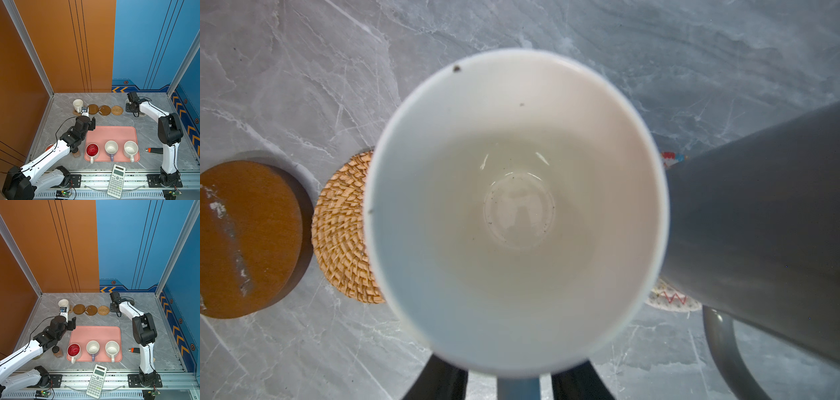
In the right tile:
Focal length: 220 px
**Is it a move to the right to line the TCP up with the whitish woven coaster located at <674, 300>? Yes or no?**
yes

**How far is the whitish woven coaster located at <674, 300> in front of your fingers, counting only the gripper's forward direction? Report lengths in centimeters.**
4 centimeters

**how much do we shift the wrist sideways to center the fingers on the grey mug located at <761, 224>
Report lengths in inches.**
right: 3 inches

